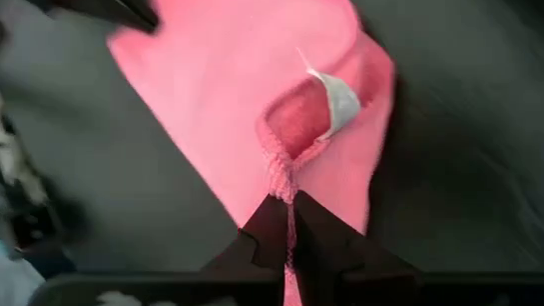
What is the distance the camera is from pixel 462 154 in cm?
16.0

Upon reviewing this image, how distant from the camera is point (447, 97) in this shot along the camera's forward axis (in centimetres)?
16.1

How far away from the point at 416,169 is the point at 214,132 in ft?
0.427

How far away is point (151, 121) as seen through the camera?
0.258 metres

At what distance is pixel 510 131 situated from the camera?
0.150 m

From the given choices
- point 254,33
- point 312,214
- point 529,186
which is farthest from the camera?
point 254,33

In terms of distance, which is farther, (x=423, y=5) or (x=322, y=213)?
(x=423, y=5)

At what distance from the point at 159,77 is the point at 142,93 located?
0.075 ft

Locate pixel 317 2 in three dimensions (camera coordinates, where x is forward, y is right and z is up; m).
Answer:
(0.183, 0.026, 0.085)

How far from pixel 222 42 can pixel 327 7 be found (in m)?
0.073

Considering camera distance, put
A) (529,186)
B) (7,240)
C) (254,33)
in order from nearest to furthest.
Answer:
(529,186), (254,33), (7,240)

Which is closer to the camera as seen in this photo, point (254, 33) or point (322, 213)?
point (322, 213)

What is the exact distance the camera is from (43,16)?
31.7 cm

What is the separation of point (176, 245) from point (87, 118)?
0.151m

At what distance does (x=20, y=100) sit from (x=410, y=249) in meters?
0.421

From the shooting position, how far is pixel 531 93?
0.146 m

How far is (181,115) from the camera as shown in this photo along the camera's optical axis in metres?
0.238

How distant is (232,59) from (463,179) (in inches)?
5.90

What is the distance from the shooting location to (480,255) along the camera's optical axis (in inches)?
6.37

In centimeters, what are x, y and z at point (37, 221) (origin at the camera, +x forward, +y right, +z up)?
(32.0, -24.2, -7.1)

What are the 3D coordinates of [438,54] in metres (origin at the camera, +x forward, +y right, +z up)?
(0.160, 0.081, 0.048)

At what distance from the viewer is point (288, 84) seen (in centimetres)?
19.4

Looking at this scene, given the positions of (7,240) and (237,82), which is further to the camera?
(7,240)
